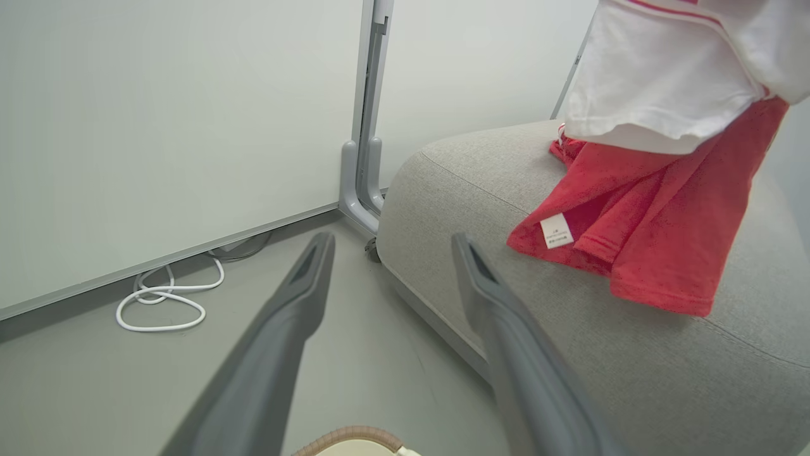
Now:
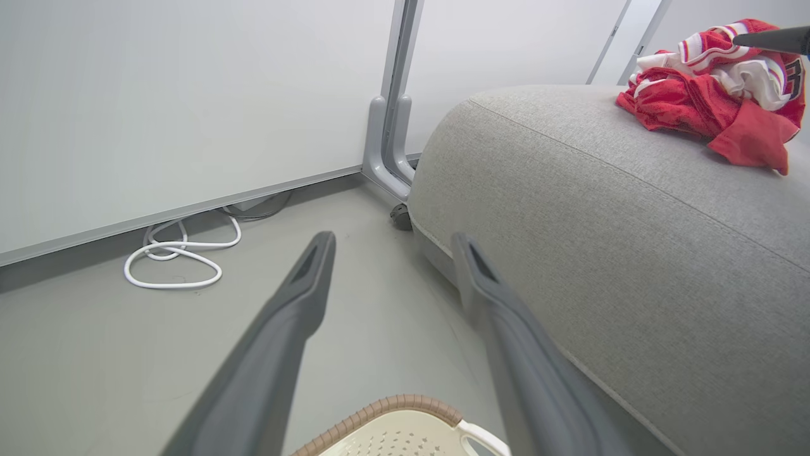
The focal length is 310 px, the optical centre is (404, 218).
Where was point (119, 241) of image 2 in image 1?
[110, 289]
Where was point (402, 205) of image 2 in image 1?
[375, 240]
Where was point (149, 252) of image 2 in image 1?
[139, 297]
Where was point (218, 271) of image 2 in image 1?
[202, 312]
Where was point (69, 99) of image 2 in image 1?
[63, 172]
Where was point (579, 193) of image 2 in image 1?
[506, 240]
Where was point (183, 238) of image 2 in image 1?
[170, 282]
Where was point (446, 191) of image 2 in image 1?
[404, 233]
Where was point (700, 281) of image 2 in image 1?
[603, 319]
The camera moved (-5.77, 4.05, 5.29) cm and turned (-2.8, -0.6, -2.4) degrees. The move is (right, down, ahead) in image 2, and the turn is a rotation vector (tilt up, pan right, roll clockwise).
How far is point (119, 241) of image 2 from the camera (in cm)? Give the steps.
Same point in image 1: (110, 289)
Lens distortion: too large to triangulate
Depth ≈ 52.7 cm
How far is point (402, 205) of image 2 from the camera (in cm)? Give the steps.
Same point in image 1: (375, 240)
Lens distortion: small
Corrected for the turn = (375, 240) rotated by (2.8, 0.6, 2.4) degrees = (378, 224)
Shift in x = 378 - 402 = -24 px
Pixels from centre = 378 - 404 = -26 px
Depth = (focal length · move right - pixels from centre · move ahead) / shift = (310 · (-5.77) - (-26) · 5.29) / (-24) = (-1788.7 - (-137.54)) / (-24) = -1651.16 / (-24) = 68.8 cm
